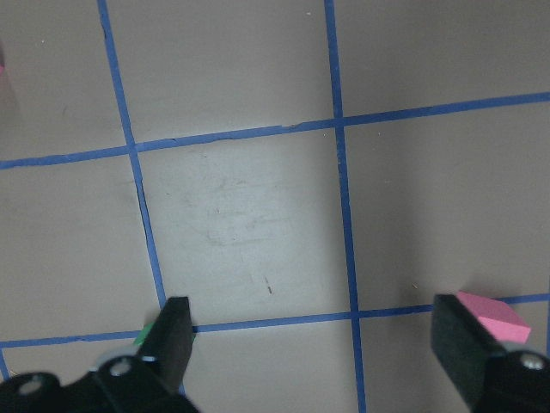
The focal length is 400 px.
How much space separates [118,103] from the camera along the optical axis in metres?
0.449

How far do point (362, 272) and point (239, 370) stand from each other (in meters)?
0.208

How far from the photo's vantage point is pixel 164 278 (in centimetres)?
49.9

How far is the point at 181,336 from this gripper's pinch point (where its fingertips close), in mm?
53

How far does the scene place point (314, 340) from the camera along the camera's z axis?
0.511 meters

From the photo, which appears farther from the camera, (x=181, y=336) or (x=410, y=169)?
(x=410, y=169)

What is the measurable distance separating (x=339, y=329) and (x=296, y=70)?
0.315 m

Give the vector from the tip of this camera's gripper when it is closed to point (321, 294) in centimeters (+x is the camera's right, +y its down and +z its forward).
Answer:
(3.8, 7.2, 33.6)

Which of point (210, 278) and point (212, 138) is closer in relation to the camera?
point (212, 138)

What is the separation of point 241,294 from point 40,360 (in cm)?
29.1

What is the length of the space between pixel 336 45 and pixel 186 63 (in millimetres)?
162

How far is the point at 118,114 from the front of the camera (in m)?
0.452

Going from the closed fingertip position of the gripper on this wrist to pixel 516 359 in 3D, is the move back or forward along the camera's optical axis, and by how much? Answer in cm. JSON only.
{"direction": "back", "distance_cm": 5.9}

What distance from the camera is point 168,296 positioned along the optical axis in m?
0.505

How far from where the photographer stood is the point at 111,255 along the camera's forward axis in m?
0.494

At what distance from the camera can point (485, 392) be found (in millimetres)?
86

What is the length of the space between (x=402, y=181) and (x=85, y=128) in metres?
0.366

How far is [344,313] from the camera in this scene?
0.501 m

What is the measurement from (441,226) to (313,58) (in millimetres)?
239

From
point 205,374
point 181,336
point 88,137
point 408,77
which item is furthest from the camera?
point 205,374

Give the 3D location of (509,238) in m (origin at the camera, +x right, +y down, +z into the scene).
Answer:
(0.264, 0.039, 0.467)

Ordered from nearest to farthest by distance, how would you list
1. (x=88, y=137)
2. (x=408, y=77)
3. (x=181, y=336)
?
1. (x=181, y=336)
2. (x=408, y=77)
3. (x=88, y=137)

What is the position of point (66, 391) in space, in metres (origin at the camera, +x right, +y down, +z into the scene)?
(-0.053, 0.046, 0.098)

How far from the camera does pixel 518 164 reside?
44.6 cm

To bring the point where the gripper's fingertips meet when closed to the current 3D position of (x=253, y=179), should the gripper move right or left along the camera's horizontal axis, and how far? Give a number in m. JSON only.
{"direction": "left", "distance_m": 0.044}

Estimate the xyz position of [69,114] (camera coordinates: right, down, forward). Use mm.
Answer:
(-241, -102, 454)
